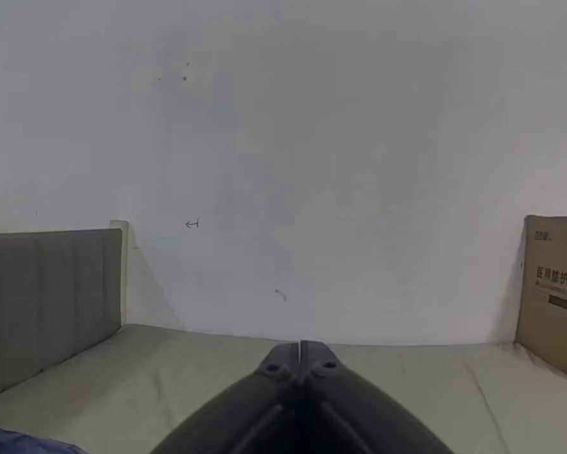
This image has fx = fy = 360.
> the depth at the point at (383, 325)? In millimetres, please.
1250 millimetres
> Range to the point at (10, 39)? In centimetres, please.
133.2 centimetres
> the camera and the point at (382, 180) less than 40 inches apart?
no
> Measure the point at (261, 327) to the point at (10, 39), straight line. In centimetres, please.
183.1 centimetres
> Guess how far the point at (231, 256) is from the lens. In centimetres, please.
128.3 centimetres
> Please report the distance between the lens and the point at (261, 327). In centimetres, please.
128.2 centimetres
